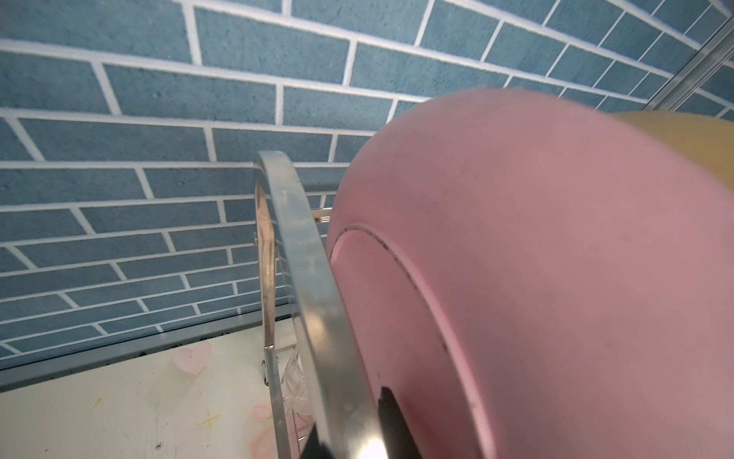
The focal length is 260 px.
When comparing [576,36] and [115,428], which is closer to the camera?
[576,36]

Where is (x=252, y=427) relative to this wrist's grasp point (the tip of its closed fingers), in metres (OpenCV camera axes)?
(-0.155, 0.194, 0.289)

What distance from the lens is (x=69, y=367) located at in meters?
0.38

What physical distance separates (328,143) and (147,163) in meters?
0.17

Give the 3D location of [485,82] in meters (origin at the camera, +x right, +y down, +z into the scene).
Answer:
(0.154, -0.189, 0.310)

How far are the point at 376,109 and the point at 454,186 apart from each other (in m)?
0.25

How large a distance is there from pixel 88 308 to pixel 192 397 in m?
0.18

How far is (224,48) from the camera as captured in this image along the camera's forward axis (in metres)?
0.20

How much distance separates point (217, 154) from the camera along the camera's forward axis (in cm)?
25.4

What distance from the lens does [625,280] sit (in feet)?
0.15

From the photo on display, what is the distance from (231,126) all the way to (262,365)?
350 millimetres

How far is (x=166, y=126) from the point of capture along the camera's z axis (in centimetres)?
22.0

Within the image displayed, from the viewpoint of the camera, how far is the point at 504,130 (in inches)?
2.37

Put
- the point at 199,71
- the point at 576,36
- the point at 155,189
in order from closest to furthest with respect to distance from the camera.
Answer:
the point at 199,71
the point at 155,189
the point at 576,36

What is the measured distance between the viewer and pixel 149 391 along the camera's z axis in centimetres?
37.8

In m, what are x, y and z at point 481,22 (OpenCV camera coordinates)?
(0.123, -0.211, 0.255)

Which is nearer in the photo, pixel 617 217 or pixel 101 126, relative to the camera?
pixel 617 217

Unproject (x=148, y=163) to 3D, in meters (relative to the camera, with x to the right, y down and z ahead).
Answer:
(-0.193, -0.075, 0.237)

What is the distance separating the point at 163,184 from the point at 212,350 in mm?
282

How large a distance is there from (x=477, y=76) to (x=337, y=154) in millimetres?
183

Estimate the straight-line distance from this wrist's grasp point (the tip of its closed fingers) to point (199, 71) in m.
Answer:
0.24

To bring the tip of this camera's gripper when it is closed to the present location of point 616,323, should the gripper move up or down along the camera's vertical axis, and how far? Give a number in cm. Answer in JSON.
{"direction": "up", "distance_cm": 3.9}

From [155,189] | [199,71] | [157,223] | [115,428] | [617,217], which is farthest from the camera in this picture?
[115,428]

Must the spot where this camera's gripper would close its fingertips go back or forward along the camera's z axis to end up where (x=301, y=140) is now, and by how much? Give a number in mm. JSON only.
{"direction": "forward", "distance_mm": 181}

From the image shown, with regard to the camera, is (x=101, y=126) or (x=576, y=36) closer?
(x=101, y=126)

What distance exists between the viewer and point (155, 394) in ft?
1.24

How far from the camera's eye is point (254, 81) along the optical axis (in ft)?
0.72
